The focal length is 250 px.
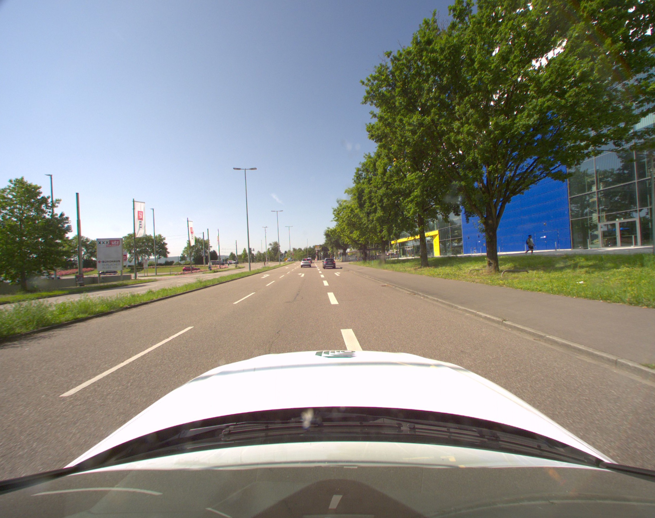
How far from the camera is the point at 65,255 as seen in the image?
23.5m

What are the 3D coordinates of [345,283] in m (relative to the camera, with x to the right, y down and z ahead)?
(0.79, 1.55, 14.71)

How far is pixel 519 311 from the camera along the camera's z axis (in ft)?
18.9

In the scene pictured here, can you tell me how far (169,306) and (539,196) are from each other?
117 ft

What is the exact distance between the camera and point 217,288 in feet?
44.6

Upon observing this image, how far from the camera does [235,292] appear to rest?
1178 centimetres

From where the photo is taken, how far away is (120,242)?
32305 mm

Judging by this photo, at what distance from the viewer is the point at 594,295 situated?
6423mm

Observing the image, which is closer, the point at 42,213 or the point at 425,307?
the point at 425,307

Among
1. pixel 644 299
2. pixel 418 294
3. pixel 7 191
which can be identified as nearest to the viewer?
pixel 644 299

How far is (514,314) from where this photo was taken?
5592mm

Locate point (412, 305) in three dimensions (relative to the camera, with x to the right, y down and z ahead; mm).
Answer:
(2513, 1473, 7625)

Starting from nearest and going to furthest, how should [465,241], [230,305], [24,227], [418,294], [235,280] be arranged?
[230,305], [418,294], [235,280], [24,227], [465,241]

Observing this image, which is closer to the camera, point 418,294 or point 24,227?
point 418,294

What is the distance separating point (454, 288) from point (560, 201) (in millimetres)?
25265

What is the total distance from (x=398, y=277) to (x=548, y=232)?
22836mm

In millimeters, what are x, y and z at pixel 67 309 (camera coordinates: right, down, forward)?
(-7747, 1509, 7187)

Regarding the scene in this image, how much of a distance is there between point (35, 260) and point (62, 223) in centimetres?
424

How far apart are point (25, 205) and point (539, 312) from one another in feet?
117

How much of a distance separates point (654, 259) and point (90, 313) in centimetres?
1896

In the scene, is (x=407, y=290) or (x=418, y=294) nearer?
(x=418, y=294)

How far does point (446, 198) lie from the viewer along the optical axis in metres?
16.4

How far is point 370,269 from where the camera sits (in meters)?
26.0
